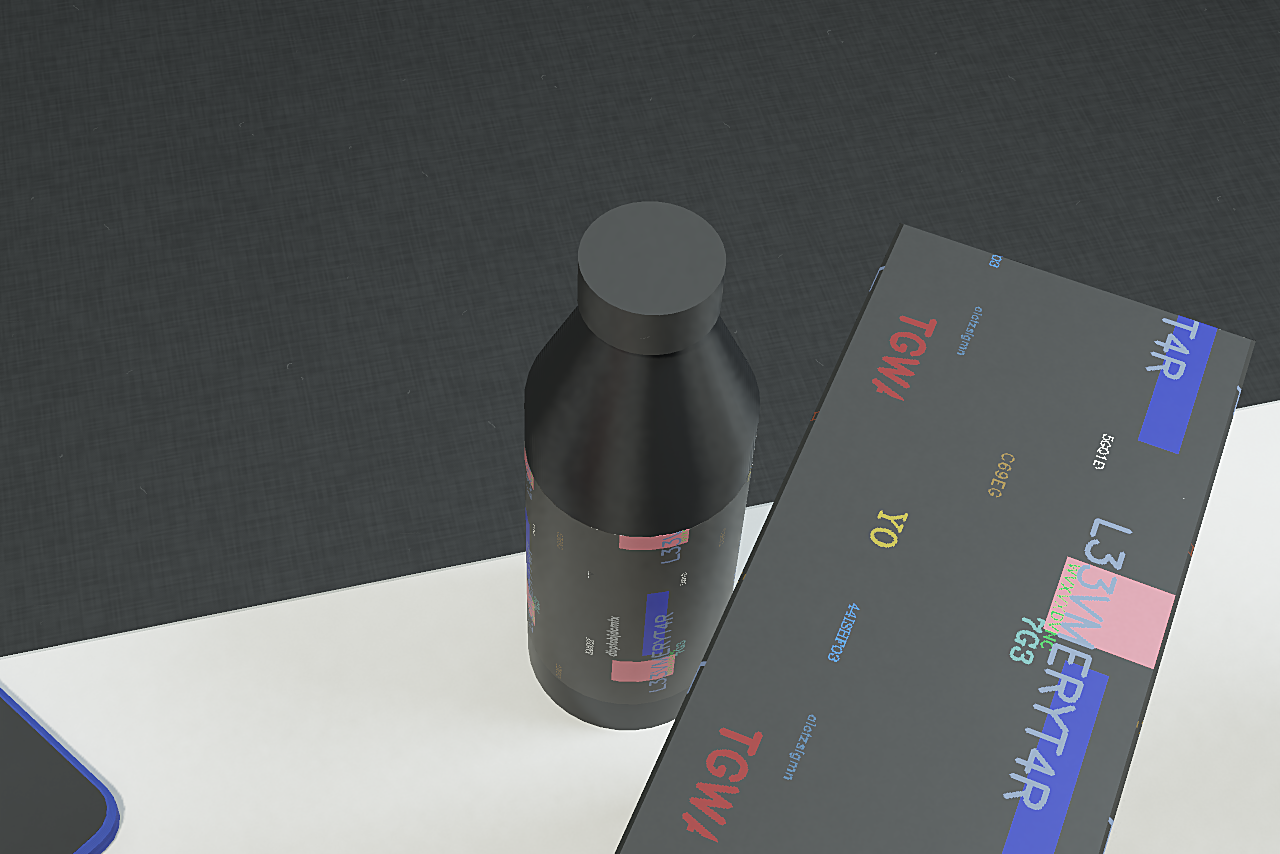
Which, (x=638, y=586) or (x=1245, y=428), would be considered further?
(x=1245, y=428)

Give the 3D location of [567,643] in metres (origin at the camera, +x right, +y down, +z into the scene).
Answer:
(-0.018, 0.053, 0.482)

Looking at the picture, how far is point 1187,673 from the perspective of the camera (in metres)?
0.527

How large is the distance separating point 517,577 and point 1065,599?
265 mm

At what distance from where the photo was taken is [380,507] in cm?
131.5

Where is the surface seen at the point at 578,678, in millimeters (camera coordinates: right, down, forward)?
(-16, 63, 494)

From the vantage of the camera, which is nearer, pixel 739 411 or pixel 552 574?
pixel 739 411

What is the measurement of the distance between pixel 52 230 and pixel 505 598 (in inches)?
39.85

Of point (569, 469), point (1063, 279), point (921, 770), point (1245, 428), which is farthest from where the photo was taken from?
point (1245, 428)

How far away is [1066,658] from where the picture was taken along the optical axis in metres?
0.284

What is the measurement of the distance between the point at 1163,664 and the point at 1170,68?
1154 mm

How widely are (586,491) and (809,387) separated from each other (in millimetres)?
974

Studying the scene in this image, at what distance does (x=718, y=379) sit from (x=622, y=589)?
0.211 ft

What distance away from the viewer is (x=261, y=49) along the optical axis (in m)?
1.559

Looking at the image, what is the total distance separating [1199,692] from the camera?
524 mm

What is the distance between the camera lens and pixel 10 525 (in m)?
1.296

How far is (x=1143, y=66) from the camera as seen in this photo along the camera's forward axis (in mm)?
1588

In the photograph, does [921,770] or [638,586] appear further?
[638,586]

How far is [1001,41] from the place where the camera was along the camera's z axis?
1598 mm

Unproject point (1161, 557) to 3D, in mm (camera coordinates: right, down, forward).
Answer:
(79, 20, 295)

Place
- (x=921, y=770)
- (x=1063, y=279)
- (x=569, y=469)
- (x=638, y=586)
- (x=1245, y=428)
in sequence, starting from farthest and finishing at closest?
(x=1245, y=428)
(x=638, y=586)
(x=569, y=469)
(x=1063, y=279)
(x=921, y=770)

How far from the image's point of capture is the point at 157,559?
1285mm

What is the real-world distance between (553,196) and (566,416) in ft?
3.542
